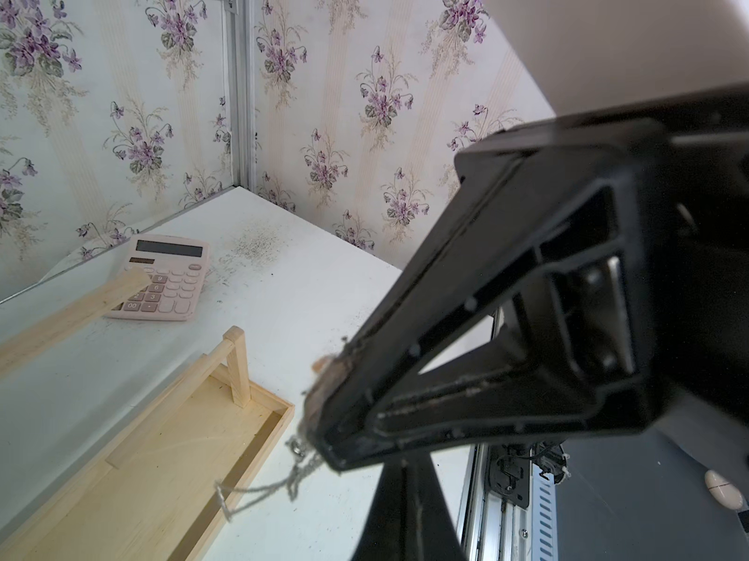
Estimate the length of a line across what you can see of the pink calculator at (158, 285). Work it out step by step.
Physical size: about 14.7 cm
Opposite edges: (148, 319), (173, 236)
Size in pixels = sqrt((173 - 148)^2 + (319 - 236)^2) = 87 px
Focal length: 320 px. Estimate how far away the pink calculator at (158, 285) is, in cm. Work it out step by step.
Depth = focal length * physical size / size in pixels = 320 * 14.7 / 87 = 54.1 cm
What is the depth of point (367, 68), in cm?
61.8
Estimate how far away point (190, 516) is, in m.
0.352
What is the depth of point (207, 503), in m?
0.365
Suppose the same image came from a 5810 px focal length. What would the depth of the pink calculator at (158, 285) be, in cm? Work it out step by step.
Depth = focal length * physical size / size in pixels = 5810 * 14.7 / 87 = 981.7 cm
